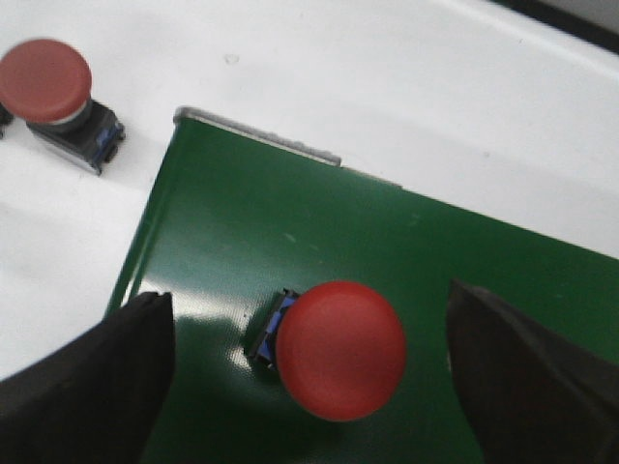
Looking through the camera, the surface at (x=531, y=274) is about 23.1 cm away.
Comparing the surface at (x=221, y=333) with the surface at (x=545, y=265), the object at greater depth is the surface at (x=545, y=265).
Between the surface at (x=604, y=230) and the surface at (x=591, y=400), the more distant from the lens is the surface at (x=604, y=230).
The distance between the camera and the surface at (x=2, y=75) comes out to 20.1 cm.
Seen from the camera, the surface at (x=357, y=251) lies at a depth of 21.8 cm.
The straight-line distance between the surface at (x=591, y=400) and the surface at (x=357, y=251) is 15.1 cm.
